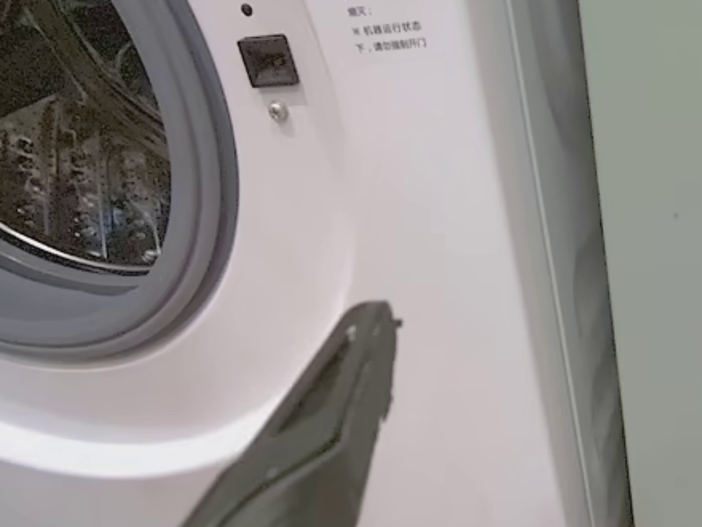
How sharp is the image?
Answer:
Somewhat soft and grainy
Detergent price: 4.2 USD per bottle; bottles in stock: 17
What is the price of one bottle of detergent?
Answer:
One bottle of detergent costs 4.2 USD.
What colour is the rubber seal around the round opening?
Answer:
The rubber seal is grey.
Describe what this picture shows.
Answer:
A dark gripper finger reaches up in front of a white front-loading washing machine with its metal drum visible, beside a plain grey-green surface.
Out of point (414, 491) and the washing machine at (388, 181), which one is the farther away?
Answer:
point (414, 491)
